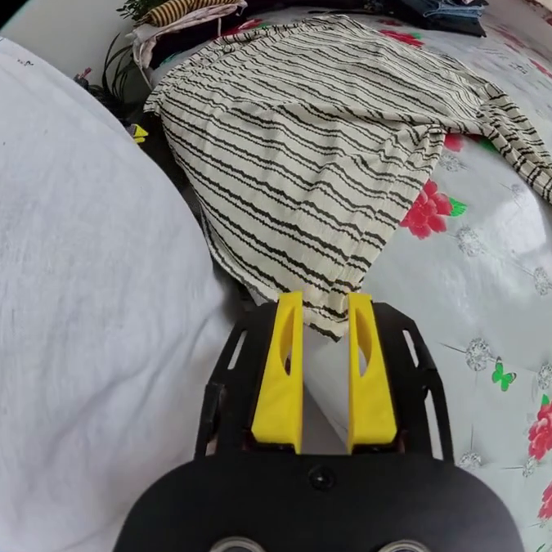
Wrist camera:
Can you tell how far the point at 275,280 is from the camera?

~27.0 cm

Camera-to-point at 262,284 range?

~27.4 cm

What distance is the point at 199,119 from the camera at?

~40.3 cm

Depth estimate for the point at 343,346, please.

~23.8 cm

